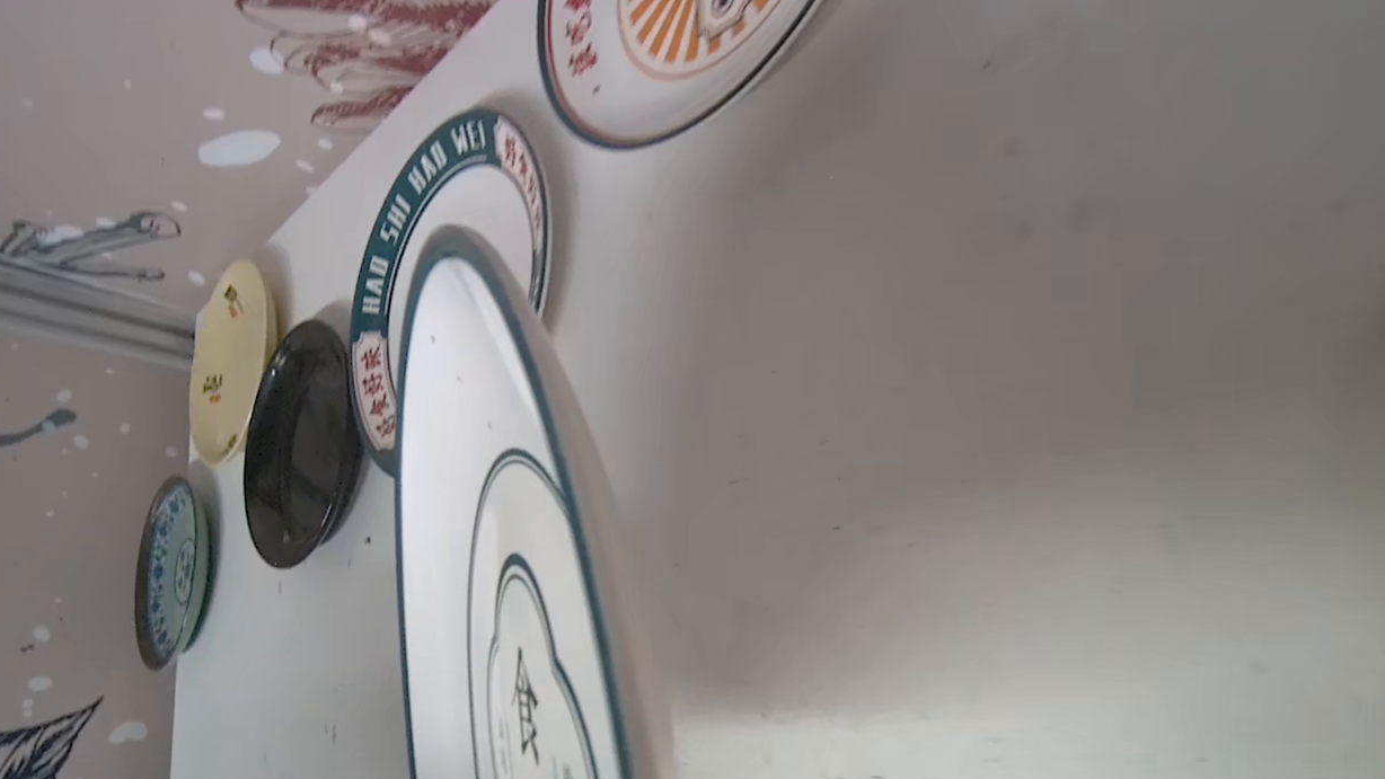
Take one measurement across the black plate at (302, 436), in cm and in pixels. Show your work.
Physical size ≈ 14.6 cm
Edge pixels: (290, 565), (321, 322)
Apparent size = √((321 - 290)² + (565 - 322)²) = 245 px
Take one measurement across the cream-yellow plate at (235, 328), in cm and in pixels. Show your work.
Physical size ≈ 14.6 cm
Edge pixels: (197, 450), (257, 268)
Apparent size = √((257 - 197)² + (450 - 268)²) = 192 px
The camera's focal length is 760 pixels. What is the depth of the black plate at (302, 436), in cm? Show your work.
Distance = focal length · physical size / apparent size = 760 · 14.6 / 245 = 45.3 cm
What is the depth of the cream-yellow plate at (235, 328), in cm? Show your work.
Distance = focal length · physical size / apparent size = 760 · 14.6 / 192 = 57.8 cm
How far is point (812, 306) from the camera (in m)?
0.26
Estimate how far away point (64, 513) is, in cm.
65.7
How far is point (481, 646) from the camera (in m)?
0.18
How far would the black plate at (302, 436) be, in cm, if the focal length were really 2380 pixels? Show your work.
Distance = focal length · physical size / apparent size = 2380 · 14.6 / 245 = 141.8 cm
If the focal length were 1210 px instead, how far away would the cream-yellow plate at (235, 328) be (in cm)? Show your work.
Distance = focal length · physical size / apparent size = 1210 · 14.6 / 192 = 92.0 cm
